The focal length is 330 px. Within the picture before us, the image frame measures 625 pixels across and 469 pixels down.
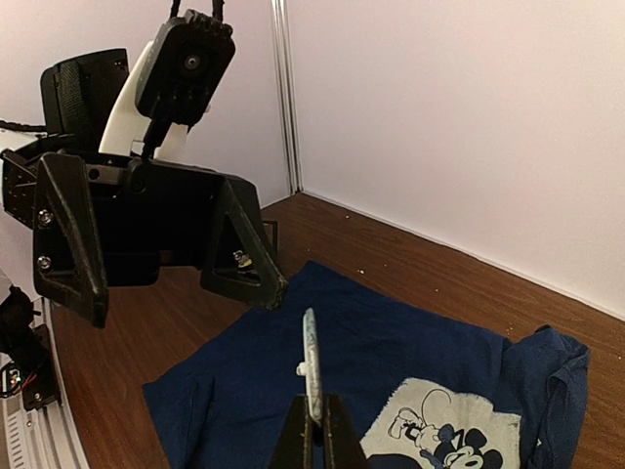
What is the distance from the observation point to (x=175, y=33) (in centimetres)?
11.7

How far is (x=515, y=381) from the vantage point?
1.106 ft

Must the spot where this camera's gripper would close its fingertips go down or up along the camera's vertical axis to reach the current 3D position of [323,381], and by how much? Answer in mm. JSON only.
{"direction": "down", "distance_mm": 134}

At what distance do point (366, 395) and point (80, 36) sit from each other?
768 millimetres

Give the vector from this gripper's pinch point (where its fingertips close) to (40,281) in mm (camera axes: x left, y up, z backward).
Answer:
(123, 33, -17)

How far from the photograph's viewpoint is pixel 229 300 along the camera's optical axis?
54.0 cm

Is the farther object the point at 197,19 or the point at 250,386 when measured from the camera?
the point at 250,386

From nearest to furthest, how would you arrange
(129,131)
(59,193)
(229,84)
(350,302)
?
(59,193), (129,131), (350,302), (229,84)

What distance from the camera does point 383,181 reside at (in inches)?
29.09

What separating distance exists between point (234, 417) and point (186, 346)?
0.500 feet

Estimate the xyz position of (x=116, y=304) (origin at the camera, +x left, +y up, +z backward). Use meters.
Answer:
(0.377, -0.136, -0.536)

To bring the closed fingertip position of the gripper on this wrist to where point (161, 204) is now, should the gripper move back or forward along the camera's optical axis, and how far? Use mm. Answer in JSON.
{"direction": "forward", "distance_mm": 67}

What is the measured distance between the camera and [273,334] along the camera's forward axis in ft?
1.528

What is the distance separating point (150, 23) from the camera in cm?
53.2

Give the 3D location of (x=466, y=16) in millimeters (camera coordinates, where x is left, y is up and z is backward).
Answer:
(-260, 376, -452)

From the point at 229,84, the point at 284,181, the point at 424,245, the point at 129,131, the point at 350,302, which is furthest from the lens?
the point at 284,181

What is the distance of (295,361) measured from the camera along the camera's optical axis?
0.421 m

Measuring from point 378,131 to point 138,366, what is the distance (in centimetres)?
64.1

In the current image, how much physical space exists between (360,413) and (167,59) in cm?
38.1

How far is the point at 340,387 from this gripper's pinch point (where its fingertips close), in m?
0.322

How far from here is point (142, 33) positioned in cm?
52.8

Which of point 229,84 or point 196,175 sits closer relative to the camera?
point 196,175

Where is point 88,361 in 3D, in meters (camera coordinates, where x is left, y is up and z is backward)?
(0.365, -0.205, -0.413)

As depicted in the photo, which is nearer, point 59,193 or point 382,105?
point 59,193

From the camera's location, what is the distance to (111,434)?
31.0cm

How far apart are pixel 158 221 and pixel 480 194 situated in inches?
22.63

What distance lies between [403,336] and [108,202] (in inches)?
16.18
